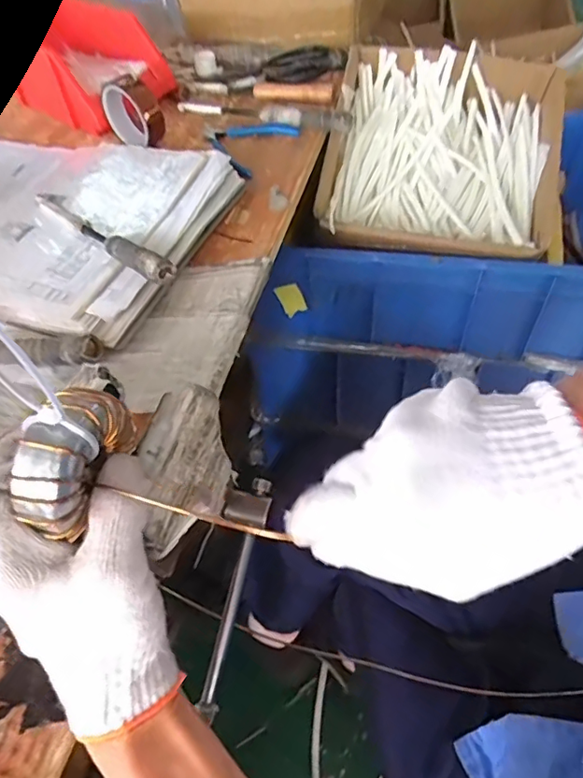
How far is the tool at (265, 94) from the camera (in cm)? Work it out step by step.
Edge pixels: (199, 91), (337, 91)
Physical size parallel to the image plane ≈ 21.0 cm
Apparent size = 337 - 199 = 138 px
Focal length ≈ 550 px
Distance = focal length * physical size / apparent size = 550 * 21.0 / 138 = 83.7 cm
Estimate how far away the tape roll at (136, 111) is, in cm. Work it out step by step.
Edge pixels: (120, 78), (154, 146)
Physical size parallel to the image plane ≈ 10.4 cm
Apparent size = sqrt((154 - 120)^2 + (146 - 78)^2) = 76 px
Distance = focal length * physical size / apparent size = 550 * 10.4 / 76 = 75.3 cm
